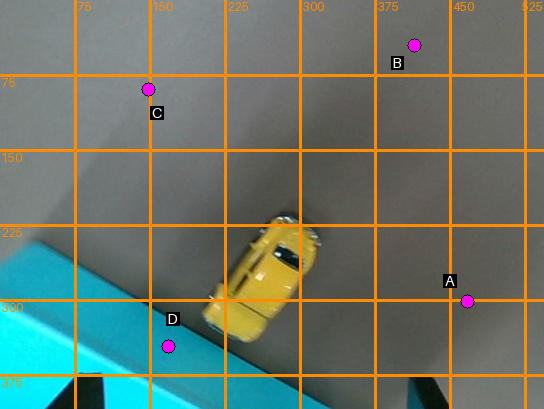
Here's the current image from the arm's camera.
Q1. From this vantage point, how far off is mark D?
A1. ~14.7 inches.

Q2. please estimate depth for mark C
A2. ~14.2 inches.

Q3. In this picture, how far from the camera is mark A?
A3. ~17.2 inches.

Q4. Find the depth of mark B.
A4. ~14.5 inches.

